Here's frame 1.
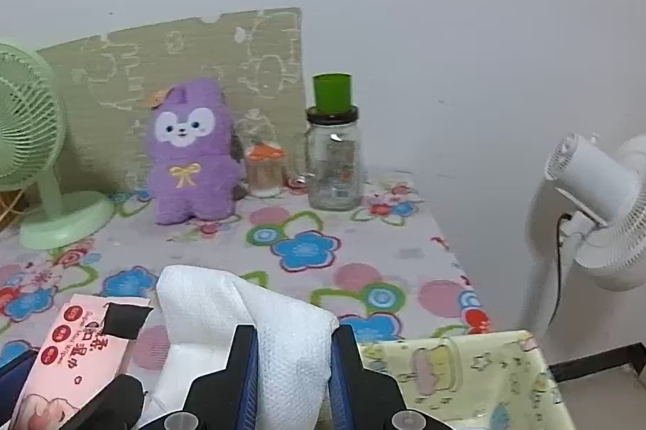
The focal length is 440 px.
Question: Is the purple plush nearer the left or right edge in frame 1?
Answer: left

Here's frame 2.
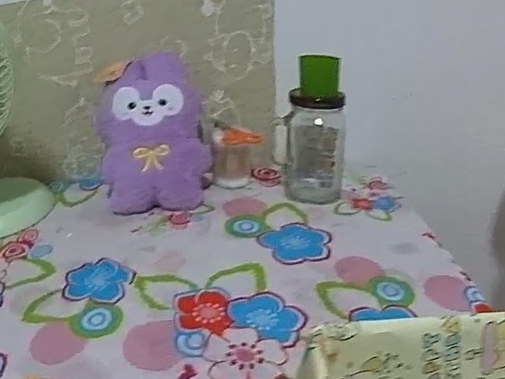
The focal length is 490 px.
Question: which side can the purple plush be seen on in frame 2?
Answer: left

